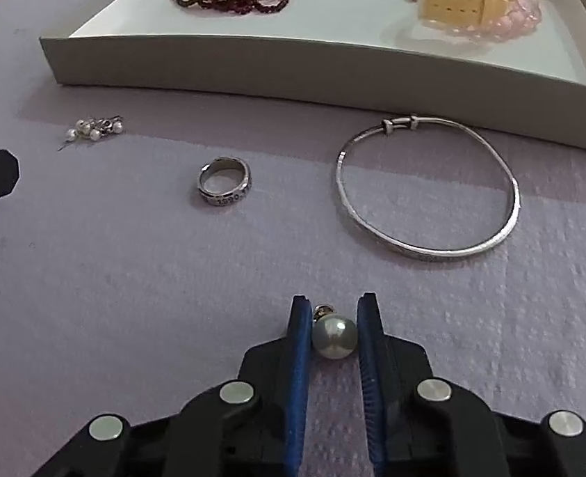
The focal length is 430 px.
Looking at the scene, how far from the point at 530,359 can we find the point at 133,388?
0.404 feet

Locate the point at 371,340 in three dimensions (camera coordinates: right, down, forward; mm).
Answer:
(17, 23, 94)

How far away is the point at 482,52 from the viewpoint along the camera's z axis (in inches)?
8.08

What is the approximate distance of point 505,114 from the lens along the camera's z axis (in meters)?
0.158

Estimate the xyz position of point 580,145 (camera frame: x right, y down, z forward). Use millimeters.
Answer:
(127, -39, 156)

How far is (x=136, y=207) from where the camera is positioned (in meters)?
0.166

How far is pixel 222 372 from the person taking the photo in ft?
0.410

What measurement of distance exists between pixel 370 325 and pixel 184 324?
64 millimetres

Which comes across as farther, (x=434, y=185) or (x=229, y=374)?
(x=434, y=185)

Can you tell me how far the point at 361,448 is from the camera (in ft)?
0.353

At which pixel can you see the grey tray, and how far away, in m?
(336,81), 0.173 m

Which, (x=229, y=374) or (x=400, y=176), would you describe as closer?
(x=229, y=374)

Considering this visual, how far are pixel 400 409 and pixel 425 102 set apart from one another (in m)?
0.135

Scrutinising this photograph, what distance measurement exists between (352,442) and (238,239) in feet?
0.258

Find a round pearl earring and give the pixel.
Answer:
(334, 336)

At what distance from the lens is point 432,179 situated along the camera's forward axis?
159mm

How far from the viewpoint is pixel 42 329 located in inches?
5.40

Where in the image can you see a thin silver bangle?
(503, 218)

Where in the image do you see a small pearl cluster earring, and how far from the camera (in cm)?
(96, 129), 19.3 cm

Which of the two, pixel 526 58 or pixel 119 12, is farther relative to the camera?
pixel 119 12

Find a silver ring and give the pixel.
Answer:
(225, 182)

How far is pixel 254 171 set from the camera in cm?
17.0
